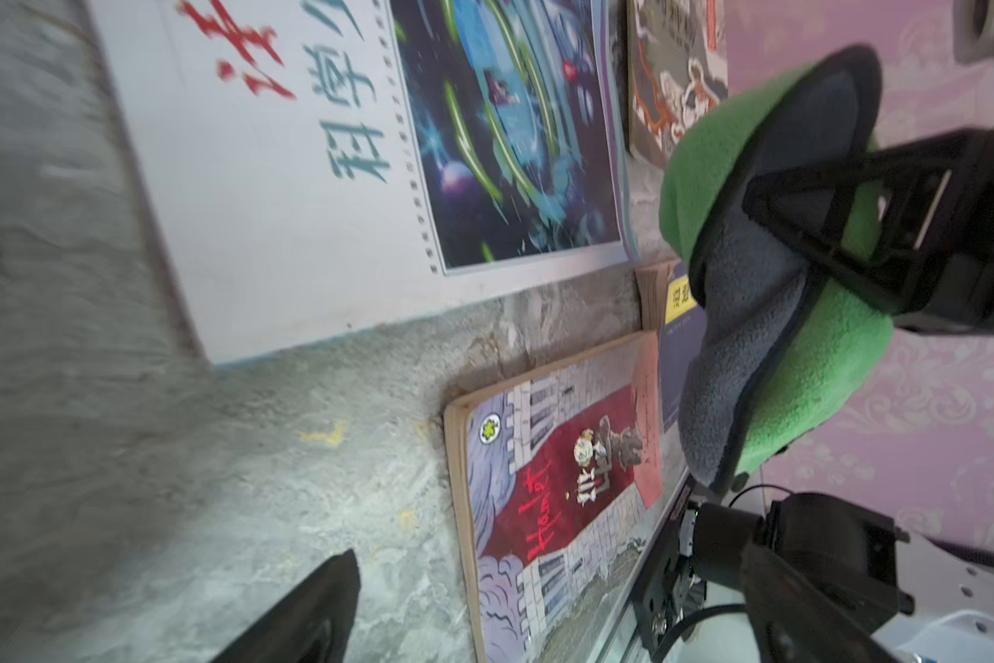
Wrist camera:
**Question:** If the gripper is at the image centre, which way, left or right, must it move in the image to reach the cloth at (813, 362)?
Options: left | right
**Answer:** right

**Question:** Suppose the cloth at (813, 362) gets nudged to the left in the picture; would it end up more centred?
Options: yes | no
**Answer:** yes

